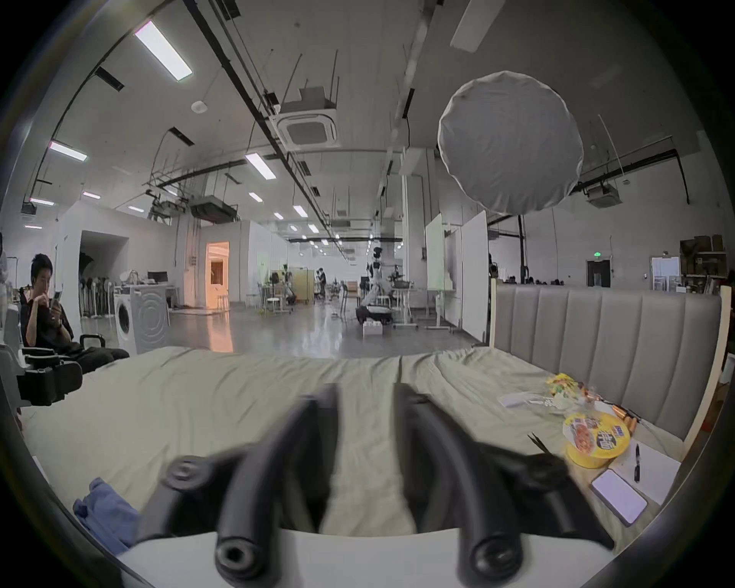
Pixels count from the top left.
Find the distance between pixel (315, 196) and pixel (214, 363). (in meters)
about 8.25 metres
From where this photo was taken, how far away is pixel (476, 160), in meters?
about 0.94 metres
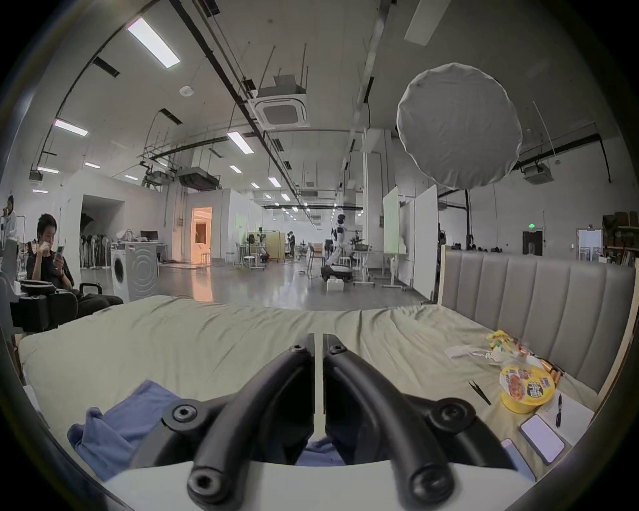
Find the distance between pixel (342, 399) and pixel (175, 239). (in meters)
about 8.28 metres
From where this photo was taken, how far away is pixel (254, 226), in meters?
about 7.53 metres
